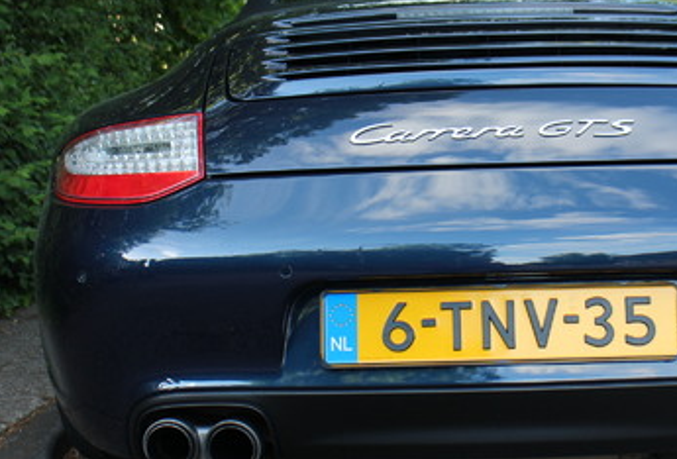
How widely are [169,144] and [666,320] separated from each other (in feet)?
3.51

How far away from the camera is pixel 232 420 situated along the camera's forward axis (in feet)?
7.53

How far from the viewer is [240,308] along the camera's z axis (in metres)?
2.26

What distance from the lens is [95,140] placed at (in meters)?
2.50

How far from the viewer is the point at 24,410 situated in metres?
3.68

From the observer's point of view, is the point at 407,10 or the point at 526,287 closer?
the point at 526,287

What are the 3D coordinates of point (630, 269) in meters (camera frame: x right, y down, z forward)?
(0.57, 0.08, 2.17)

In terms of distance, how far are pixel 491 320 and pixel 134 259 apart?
72 centimetres

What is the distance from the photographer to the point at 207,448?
91.4 inches

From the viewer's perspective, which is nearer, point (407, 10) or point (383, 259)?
point (383, 259)

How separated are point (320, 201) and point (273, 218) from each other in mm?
99

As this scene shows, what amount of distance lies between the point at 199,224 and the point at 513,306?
64cm

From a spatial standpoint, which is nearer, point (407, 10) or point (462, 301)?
point (462, 301)

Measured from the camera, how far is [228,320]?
2.27m

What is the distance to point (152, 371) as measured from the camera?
232 cm

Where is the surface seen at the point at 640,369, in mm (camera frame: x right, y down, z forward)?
(588, 272, 2166)

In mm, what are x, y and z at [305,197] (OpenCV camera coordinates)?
(-65, -63, 2268)

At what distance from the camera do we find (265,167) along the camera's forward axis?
231cm

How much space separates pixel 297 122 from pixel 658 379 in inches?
34.9

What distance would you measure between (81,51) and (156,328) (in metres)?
5.98

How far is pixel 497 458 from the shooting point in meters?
2.27
